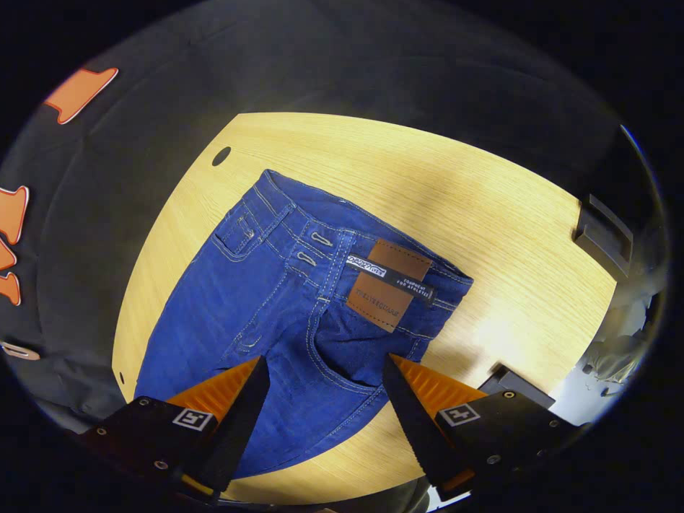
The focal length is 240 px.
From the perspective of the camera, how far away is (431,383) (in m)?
0.097

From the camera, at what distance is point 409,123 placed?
60.9 cm

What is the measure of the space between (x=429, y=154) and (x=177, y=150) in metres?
0.542

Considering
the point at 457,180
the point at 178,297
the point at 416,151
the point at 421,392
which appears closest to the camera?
the point at 421,392

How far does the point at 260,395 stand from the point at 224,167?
43.1 cm

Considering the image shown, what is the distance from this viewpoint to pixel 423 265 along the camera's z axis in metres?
0.139

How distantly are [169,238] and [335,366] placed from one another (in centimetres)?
43.7

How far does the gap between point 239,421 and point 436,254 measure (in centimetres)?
18.3

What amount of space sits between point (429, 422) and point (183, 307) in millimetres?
340

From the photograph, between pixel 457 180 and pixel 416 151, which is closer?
pixel 457 180

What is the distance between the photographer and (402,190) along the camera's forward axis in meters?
0.220

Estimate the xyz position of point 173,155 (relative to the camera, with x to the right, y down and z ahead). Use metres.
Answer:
(-0.394, -0.284, 0.391)

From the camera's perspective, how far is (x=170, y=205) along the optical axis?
1.407 ft

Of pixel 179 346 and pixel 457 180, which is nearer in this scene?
pixel 457 180

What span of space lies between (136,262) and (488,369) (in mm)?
756

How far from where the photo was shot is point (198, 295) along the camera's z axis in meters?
0.264

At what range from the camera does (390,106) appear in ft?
1.801

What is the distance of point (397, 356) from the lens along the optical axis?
0.434 feet

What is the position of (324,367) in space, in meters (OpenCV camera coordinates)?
(-0.011, 0.094, 0.154)

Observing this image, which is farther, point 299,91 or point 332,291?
point 299,91

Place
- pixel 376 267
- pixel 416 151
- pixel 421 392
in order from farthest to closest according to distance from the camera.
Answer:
pixel 416 151 > pixel 376 267 > pixel 421 392

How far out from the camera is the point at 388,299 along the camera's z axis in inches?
5.62

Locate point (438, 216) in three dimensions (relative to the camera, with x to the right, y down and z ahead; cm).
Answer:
(9.0, -4.2, 19.8)
